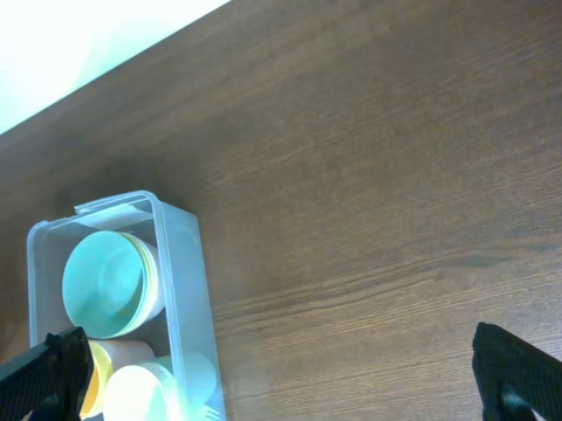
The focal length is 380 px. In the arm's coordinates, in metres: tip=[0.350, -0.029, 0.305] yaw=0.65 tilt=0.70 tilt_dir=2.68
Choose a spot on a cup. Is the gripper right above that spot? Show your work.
Cup: at (116, 354)
Where the gripper would land: (381, 297)
Error right in the picture ≈ -0.261 m
Error up in the picture ≈ -0.062 m
Picture right, in the arm's axes = (cos(yaw), sin(yaw)) = (cos(0.65), sin(0.65)) = (0.796, 0.605)
Picture up, in the arm's axes = (-sin(yaw), cos(yaw)) = (-0.605, 0.796)
Move = error right * picture right + error up * picture up = -0.261 * (0.796, 0.605) + (-0.062) * (-0.605, 0.796) = (-0.170, -0.207) m
New position = tip + move = (0.350, -0.029) + (-0.170, -0.207) = (0.180, -0.236) m
Length of the move = sqrt((-0.170)^2 + (-0.207)^2) = 0.268 m
Lined up (within 0.02 m)? 0.268 >= 0.02, so no
